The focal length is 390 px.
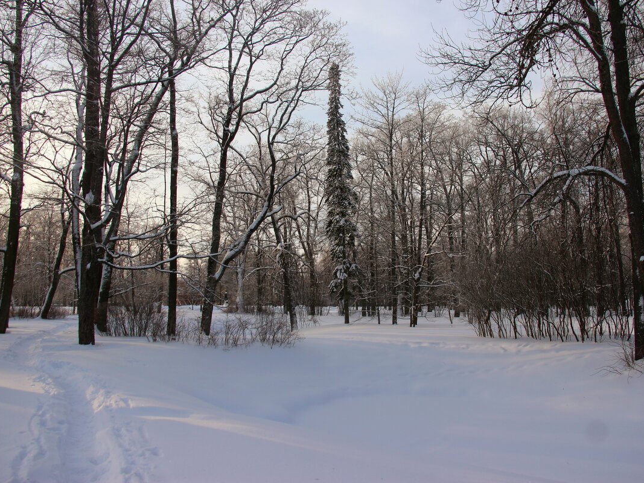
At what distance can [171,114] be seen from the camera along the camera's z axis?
1365 cm

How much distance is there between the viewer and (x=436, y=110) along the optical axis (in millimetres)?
23484

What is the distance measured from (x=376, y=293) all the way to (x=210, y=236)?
42.4 feet

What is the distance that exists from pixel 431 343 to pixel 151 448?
347 inches

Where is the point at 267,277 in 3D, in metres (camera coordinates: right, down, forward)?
(-3.71, 2.46, 26.78)

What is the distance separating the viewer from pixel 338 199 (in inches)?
940

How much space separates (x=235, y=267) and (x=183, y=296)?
36.3 meters

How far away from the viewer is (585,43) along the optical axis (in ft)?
23.3

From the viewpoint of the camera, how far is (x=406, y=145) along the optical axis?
79.4ft

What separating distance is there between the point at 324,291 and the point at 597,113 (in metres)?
31.1

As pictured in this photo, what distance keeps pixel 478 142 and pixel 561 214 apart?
13781 millimetres

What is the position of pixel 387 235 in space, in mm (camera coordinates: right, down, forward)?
(4122, -354, 24070)

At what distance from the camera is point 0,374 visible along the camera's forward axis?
6578mm

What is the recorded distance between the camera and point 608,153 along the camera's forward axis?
8160 mm

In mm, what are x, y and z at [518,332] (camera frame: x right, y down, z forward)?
(5879, 2710, 11378)

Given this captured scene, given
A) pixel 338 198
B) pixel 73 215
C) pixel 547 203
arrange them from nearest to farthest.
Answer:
1. pixel 547 203
2. pixel 73 215
3. pixel 338 198

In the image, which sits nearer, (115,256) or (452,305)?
(115,256)

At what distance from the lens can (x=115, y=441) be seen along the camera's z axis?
4.20 m

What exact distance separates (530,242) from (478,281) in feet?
7.79

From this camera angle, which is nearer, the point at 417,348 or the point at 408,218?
the point at 417,348

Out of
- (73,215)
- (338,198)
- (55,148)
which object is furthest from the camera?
(338,198)

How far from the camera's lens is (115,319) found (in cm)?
1276
